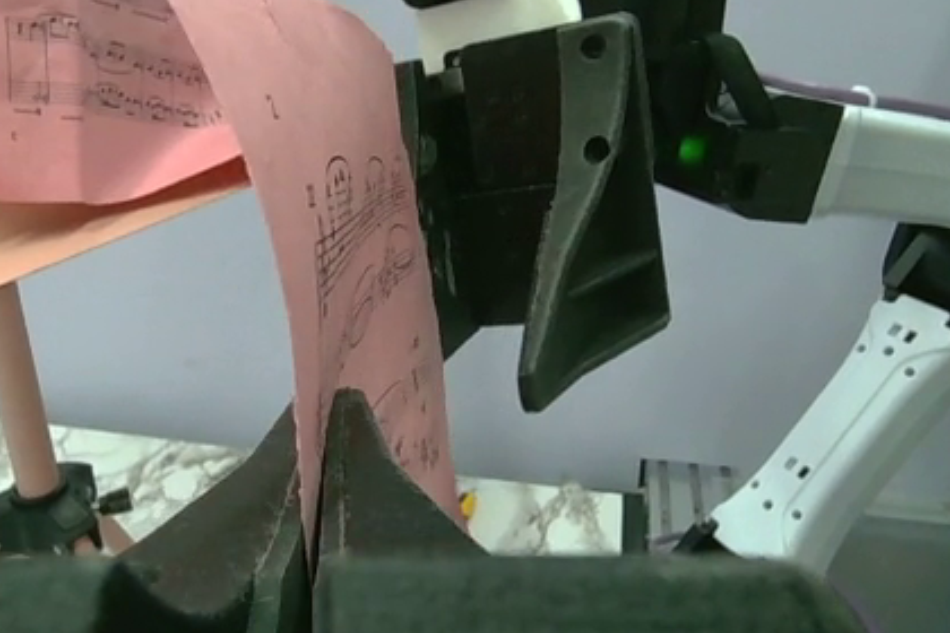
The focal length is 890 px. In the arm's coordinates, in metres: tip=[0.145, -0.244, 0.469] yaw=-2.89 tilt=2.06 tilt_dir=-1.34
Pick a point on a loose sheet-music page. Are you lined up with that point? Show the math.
Loose sheet-music page: pixel (365, 263)
Where the gripper would land, going straight down: (331, 408)
Offset right in the picture ≈ 0.008 m
Offset up in the picture ≈ 0.001 m
Picture right, in the arm's axes = (cos(yaw), sin(yaw)) = (cos(-2.89), sin(-2.89)) = (-0.969, -0.249)
Picture up, in the arm's axes = (-sin(yaw), cos(yaw)) = (0.249, -0.969)
Move = offset right × picture right + offset up × picture up = 0.008 × (-0.969, -0.249) + 0.001 × (0.249, -0.969) = (-0.008, -0.003) m
New position = tip + move = (0.145, -0.244) + (-0.008, -0.003) = (0.137, -0.247) m
Length of the move = √((-0.008)² + (-0.003)²) = 0.009 m
Lined up (within 0.02 m)? 0.009 < 0.02, so yes
